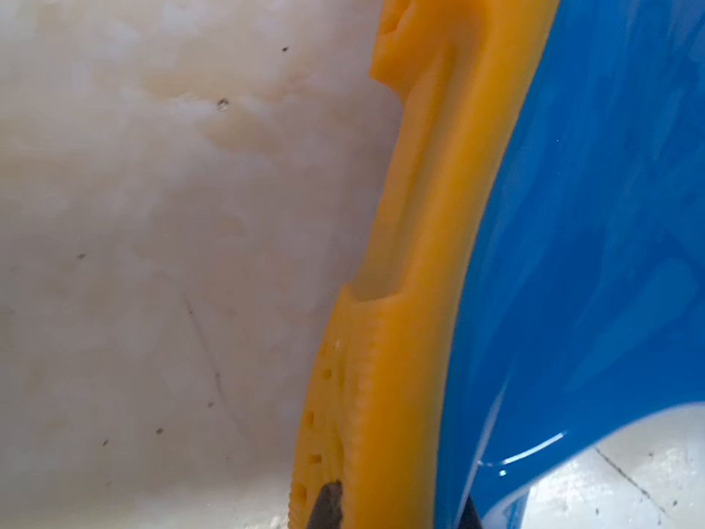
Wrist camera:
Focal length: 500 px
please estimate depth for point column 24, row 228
Roughly 16.9 cm from the viewpoint.
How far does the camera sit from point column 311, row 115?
Estimated at 16.9 cm.
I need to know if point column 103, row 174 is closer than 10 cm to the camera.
Nope.
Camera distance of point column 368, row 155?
Depth: 16.9 cm.
